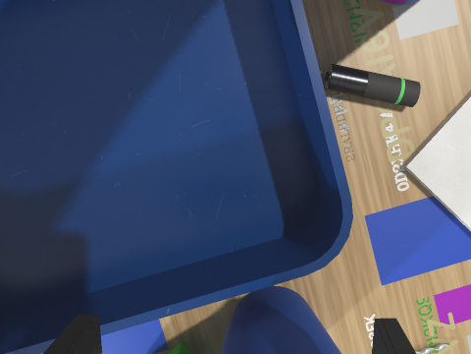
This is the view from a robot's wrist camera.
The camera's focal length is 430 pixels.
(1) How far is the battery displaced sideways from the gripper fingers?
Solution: Right by 6.4 cm
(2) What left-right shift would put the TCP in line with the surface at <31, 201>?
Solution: Left by 12.0 cm
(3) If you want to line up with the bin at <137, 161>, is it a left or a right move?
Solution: Left
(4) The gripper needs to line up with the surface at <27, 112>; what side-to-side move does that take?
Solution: Left by 11.9 cm
